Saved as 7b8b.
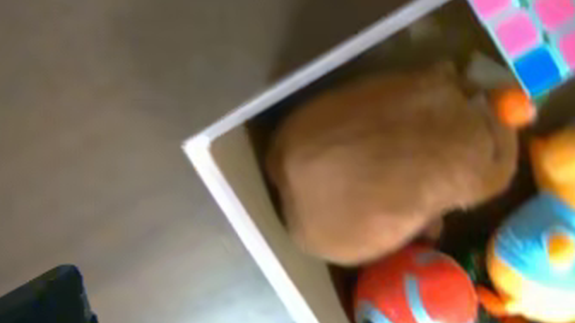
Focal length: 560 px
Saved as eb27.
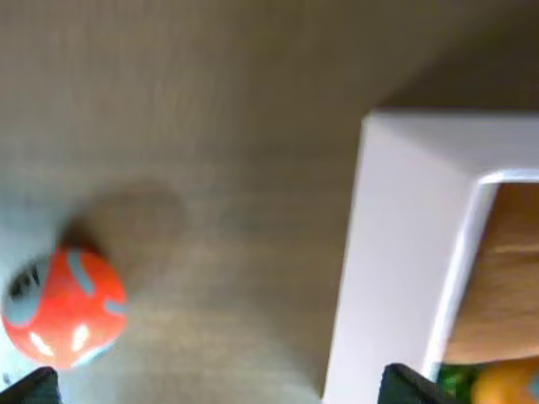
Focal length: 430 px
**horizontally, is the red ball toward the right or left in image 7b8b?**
right

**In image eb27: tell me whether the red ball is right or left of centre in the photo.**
left

